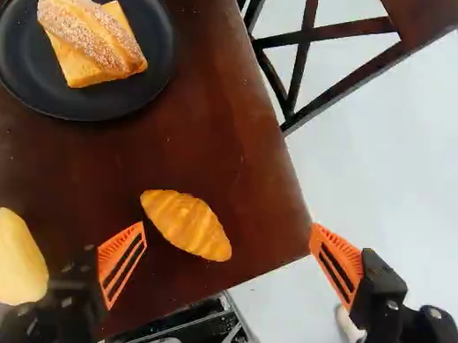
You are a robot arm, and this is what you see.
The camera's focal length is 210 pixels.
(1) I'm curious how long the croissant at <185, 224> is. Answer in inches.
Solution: About 5.0 in, I think.
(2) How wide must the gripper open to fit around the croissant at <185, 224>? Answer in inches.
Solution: Close to 2.7 in.
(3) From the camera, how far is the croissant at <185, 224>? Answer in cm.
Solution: Roughly 25.7 cm from the viewpoint.
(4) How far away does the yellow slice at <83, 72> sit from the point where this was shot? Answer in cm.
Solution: Approximately 28.2 cm.
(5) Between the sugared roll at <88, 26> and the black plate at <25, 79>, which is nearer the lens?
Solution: Looks like the sugared roll.
